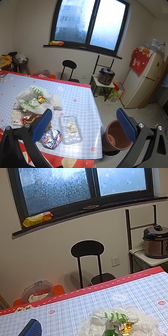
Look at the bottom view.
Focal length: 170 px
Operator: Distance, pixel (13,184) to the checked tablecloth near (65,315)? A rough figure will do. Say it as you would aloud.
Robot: one hundred seventeen centimetres
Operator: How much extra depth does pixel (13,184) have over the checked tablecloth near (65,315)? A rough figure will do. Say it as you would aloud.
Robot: sixty-one centimetres
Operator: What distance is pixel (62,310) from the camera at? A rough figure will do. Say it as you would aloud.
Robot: sixty-seven centimetres
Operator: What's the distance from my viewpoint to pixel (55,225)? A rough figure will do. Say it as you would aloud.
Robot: one hundred forty-one centimetres
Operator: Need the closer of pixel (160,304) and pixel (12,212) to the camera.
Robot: pixel (160,304)
